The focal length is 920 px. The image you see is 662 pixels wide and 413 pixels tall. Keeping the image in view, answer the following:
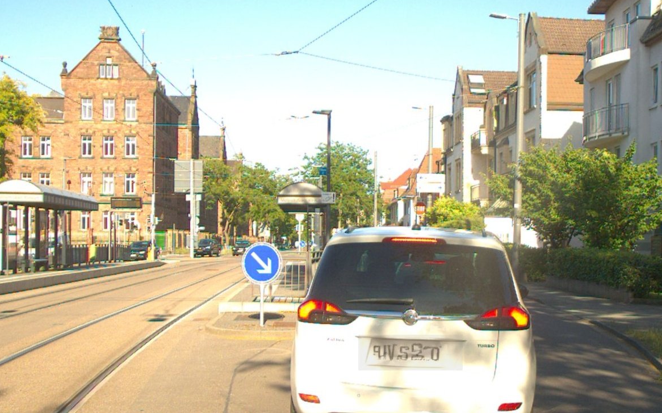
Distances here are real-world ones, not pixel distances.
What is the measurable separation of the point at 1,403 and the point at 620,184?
24.5 meters

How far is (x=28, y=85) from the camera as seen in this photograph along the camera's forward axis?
5730cm

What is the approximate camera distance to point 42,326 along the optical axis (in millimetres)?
16494

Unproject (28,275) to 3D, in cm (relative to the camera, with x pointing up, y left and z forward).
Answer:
(-218, 999, 3067)

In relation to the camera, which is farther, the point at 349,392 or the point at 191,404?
the point at 191,404

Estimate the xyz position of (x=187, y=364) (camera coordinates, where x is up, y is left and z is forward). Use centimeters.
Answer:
(-188, 179, 1147)

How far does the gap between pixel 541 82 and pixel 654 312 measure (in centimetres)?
3133

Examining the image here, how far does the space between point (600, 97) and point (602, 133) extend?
289cm

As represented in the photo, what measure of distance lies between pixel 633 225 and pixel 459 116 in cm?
4072

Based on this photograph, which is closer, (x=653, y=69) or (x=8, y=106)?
(x=653, y=69)

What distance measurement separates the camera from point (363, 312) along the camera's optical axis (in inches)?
243

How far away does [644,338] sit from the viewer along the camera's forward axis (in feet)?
47.3

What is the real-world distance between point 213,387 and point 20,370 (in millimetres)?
2765

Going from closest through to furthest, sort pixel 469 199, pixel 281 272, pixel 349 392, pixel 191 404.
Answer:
pixel 349 392
pixel 191 404
pixel 281 272
pixel 469 199

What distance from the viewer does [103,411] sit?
827cm

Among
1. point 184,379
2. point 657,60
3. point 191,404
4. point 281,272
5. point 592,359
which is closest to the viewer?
point 191,404

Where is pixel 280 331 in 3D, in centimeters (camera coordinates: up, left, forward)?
(-188, 80, 1449)

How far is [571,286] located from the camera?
2817cm

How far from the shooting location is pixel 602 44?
36.8m

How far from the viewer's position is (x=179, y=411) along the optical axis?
831 centimetres

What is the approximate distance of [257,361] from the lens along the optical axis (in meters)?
11.6

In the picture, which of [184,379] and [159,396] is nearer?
[159,396]

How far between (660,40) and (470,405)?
30.3 metres
